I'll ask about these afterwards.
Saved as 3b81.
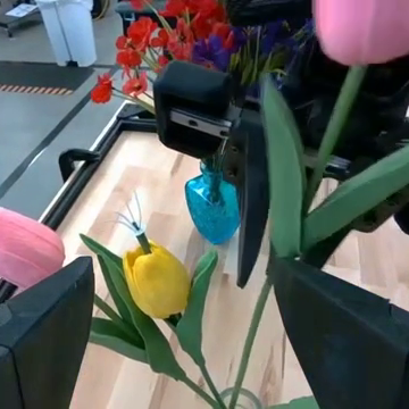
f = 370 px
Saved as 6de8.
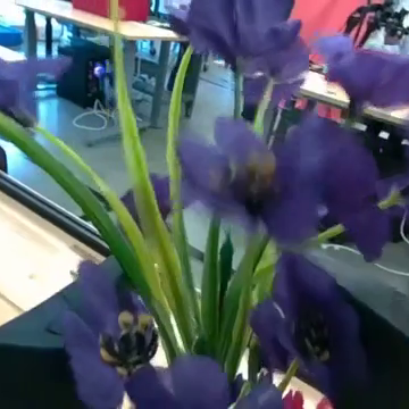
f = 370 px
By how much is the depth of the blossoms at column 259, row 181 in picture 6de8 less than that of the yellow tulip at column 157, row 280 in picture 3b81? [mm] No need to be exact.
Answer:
108 mm
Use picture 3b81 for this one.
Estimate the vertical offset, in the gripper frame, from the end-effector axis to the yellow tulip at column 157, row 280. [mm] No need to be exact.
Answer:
42 mm down
